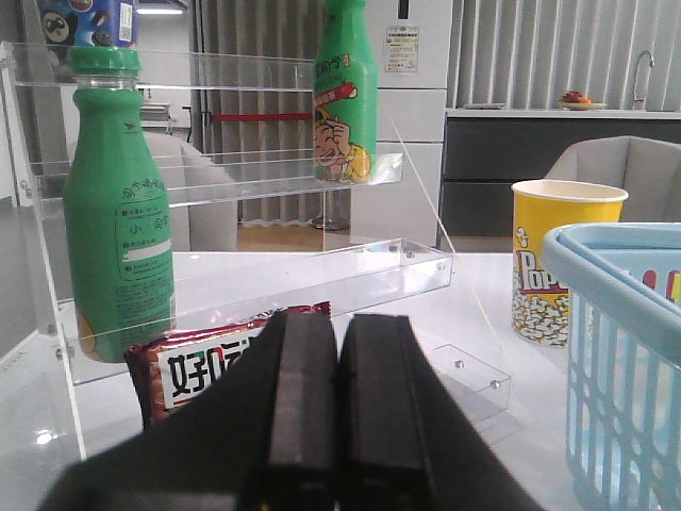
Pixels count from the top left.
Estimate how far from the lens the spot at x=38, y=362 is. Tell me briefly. 21.7 inches or so.
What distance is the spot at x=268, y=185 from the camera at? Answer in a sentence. That's 18.5 inches.
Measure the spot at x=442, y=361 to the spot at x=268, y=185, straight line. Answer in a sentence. It's about 10.8 inches.
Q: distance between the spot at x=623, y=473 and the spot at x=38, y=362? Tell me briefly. Approximately 21.3 inches.
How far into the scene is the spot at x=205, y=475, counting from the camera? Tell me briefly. Close to 2.4 inches.
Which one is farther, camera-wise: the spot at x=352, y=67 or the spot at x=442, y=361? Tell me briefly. Looks like the spot at x=442, y=361.
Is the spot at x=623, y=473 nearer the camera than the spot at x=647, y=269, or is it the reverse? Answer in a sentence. That would be the spot at x=623, y=473.
